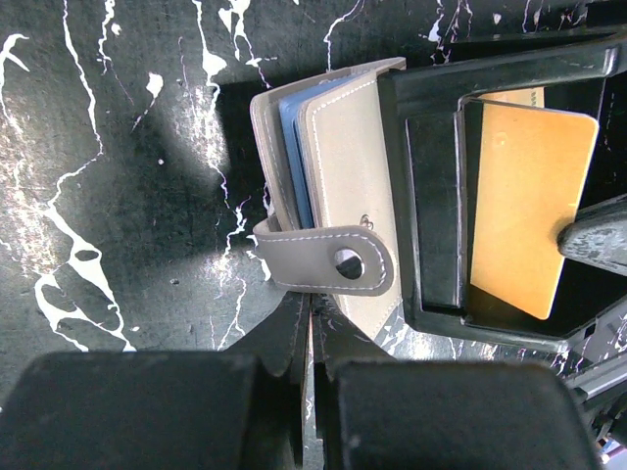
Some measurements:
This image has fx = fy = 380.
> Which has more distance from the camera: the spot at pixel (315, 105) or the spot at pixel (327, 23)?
the spot at pixel (327, 23)
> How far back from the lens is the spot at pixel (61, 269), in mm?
approx. 136 millimeters
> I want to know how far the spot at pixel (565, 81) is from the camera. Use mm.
approx. 111 millimeters
